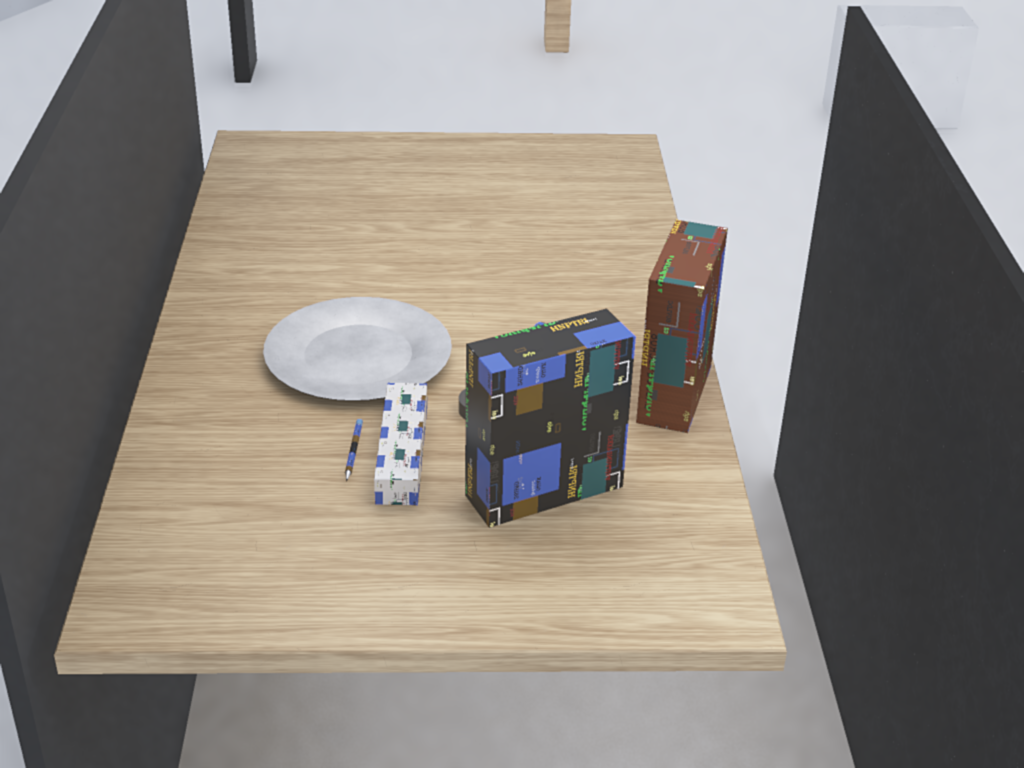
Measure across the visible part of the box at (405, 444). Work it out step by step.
True span ≈ 4.9 cm
Endpoints: (379, 442), (423, 446)
Apparent span = √((423 - 379)² + (446 - 442)²) = 44 px
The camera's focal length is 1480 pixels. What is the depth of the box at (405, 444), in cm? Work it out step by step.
Distance = focal length × true span / apparent span = 1480 × 4.9 / 44 = 164.8 cm
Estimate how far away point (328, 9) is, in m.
4.77
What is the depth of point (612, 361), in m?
1.54
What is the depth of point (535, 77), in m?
4.36
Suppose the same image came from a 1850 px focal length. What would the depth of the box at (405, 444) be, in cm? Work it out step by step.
Distance = focal length × true span / apparent span = 1850 × 4.9 / 44 = 206.0 cm
